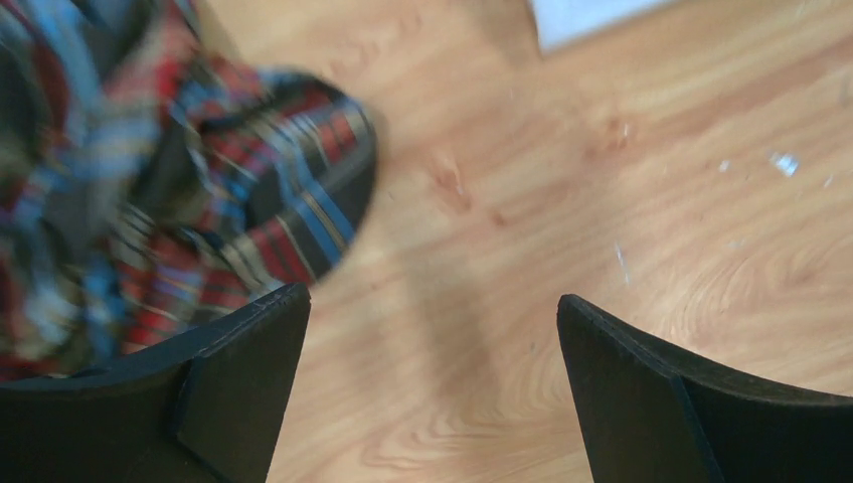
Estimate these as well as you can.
The TCP must translate sideways to align with the plaid cloth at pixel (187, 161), by 121 millimeters left.
In this image, the depth of the plaid cloth is roughly 210 millimeters.
